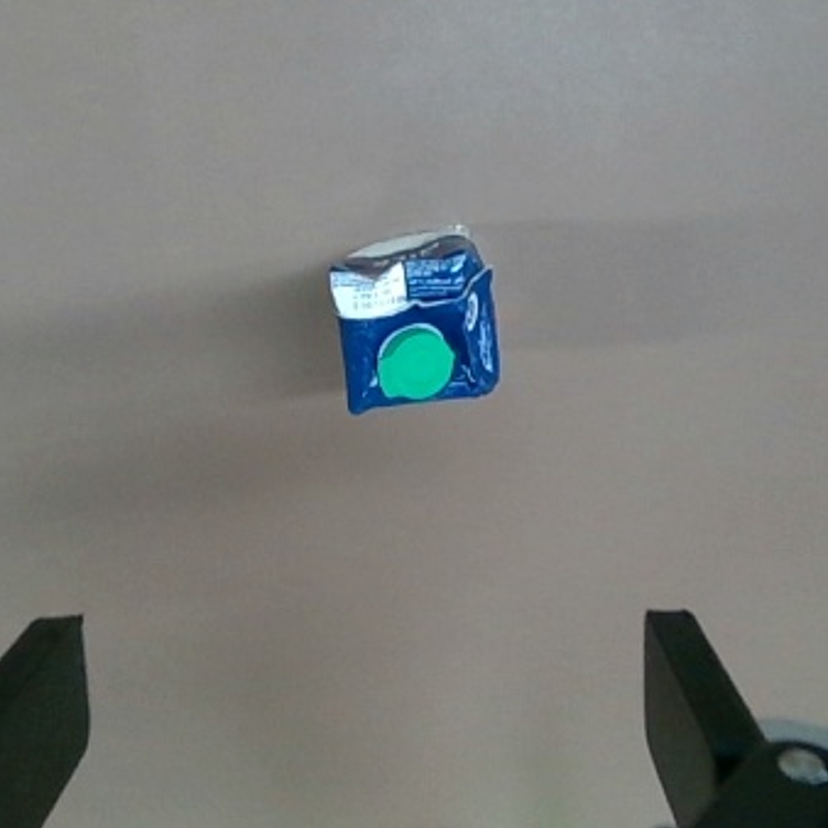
Prompt: Which way and how far, horizontally and vertically, to line the fingers up with the milk at pixel (417, 339)? Use meters. No need to be exact. (Use NOT_FOUND if it's out of view.)
Response: Right: 0.01 metres, up: 0.01 metres

